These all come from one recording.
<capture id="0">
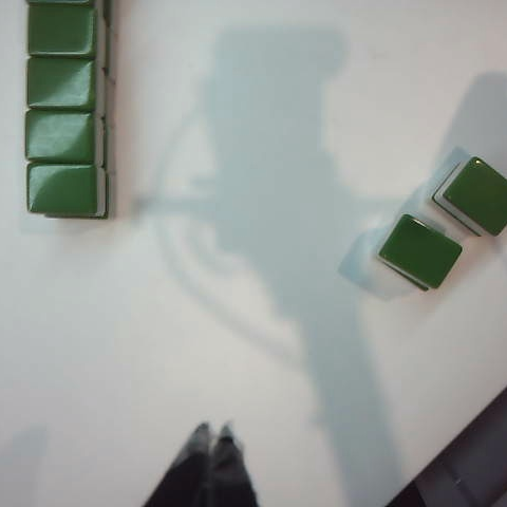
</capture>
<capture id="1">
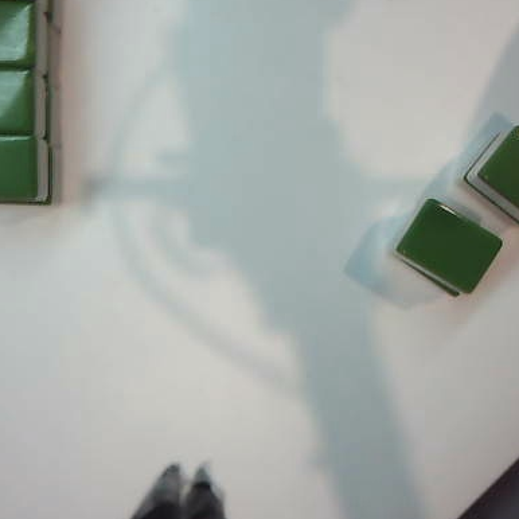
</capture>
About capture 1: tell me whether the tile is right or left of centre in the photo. right
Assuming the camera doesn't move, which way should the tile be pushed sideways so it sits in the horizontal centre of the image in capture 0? left
